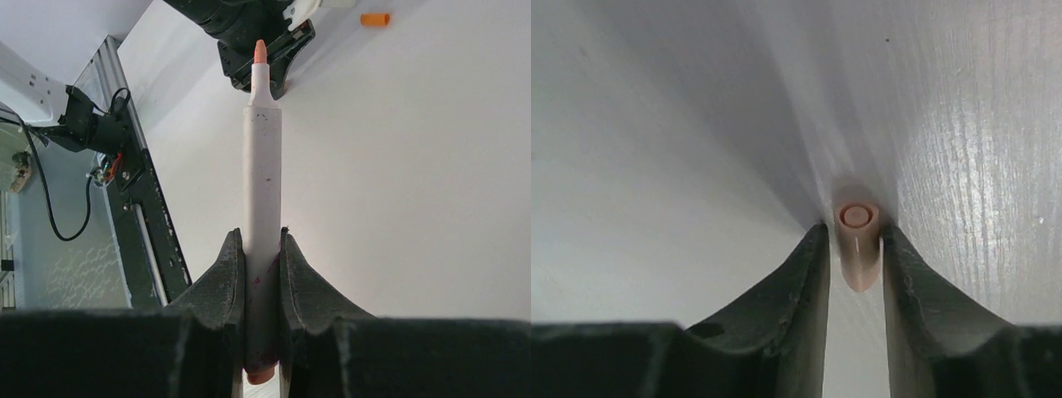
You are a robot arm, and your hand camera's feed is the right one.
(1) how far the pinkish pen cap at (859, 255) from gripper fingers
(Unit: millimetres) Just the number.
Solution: 7
